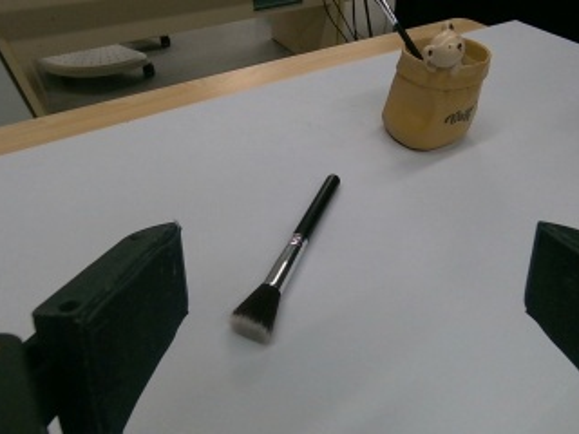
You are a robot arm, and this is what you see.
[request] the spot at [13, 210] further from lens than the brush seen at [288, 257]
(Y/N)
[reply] Y
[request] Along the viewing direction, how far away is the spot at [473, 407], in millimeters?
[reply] 192 mm
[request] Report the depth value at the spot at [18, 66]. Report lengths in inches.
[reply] 48.0 in
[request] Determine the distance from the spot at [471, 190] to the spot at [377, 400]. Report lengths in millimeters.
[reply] 192 mm
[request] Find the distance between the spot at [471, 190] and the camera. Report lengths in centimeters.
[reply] 31.1 cm
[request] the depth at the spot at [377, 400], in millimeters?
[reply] 198 mm
